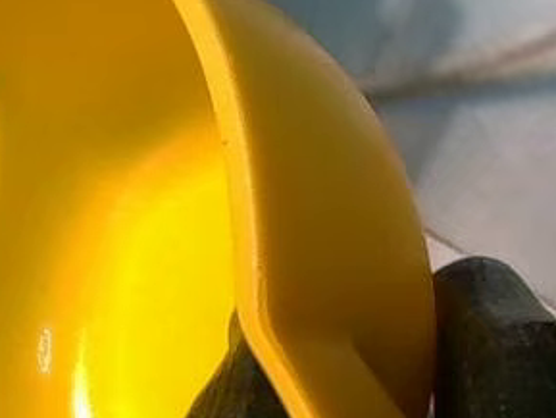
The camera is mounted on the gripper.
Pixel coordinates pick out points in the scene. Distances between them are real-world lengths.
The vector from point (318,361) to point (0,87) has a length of 0.120 m.
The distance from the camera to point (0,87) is 0.161 m.
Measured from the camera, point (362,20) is 0.425 m away.
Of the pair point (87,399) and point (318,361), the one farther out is point (87,399).
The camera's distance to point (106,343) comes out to 0.176 m.
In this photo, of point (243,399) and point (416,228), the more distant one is point (416,228).
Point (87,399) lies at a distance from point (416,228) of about 0.115 m.
